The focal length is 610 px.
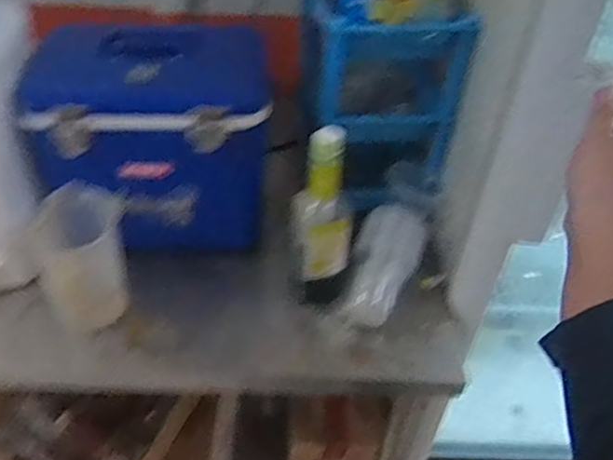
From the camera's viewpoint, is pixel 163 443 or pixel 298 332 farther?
pixel 163 443

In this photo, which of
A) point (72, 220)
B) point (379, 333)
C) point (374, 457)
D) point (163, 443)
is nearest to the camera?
point (72, 220)

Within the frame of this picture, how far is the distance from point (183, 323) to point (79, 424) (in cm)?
39.3

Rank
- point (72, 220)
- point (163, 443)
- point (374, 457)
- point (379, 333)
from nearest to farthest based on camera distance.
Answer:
point (72, 220) → point (379, 333) → point (163, 443) → point (374, 457)

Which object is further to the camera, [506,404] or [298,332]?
[506,404]

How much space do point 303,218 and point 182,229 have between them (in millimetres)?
192

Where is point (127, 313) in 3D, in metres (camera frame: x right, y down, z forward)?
(-0.246, 0.114, 0.825)

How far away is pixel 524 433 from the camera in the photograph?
4.027ft

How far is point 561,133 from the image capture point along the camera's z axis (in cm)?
84.2

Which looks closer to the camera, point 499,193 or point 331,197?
point 331,197

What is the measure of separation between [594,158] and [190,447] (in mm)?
993

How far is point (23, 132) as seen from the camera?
2.540 ft

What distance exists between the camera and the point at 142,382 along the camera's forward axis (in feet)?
2.69

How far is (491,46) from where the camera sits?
79.2 cm

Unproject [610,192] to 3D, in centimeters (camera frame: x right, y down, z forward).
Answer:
(24.3, -3.0, 50.8)

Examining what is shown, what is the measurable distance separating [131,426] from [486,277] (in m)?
0.67

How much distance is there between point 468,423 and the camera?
1232mm

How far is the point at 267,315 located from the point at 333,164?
0.24 metres

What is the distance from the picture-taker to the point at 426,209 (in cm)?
91.5

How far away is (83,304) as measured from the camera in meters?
0.81

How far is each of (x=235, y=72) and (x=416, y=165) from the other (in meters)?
0.31

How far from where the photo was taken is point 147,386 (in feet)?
2.69

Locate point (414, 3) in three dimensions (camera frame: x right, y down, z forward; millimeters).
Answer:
(137, -290, 797)
